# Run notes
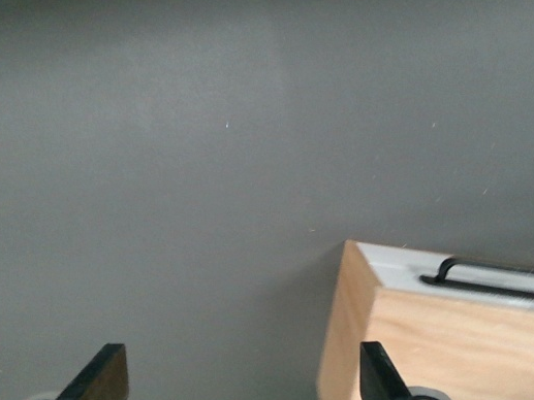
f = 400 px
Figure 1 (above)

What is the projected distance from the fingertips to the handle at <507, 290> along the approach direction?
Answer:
Approx. 12.1 inches.
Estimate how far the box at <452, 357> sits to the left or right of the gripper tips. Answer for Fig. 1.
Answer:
It's 8.2 inches right.
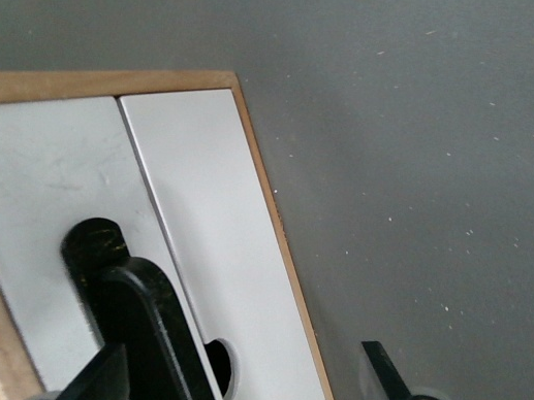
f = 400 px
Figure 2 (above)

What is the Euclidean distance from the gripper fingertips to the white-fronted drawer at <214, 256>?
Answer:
I estimate 3.2 inches.
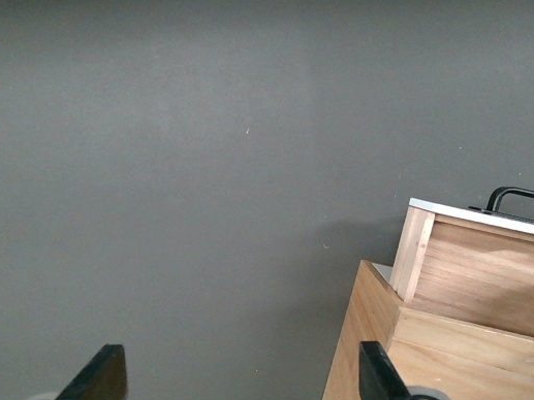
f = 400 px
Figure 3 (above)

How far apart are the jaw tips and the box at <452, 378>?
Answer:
I estimate 12.5 inches.
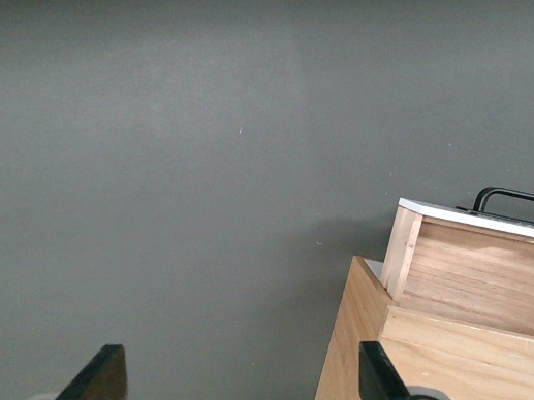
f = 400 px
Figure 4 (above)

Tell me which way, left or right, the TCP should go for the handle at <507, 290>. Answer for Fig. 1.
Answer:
That's right.
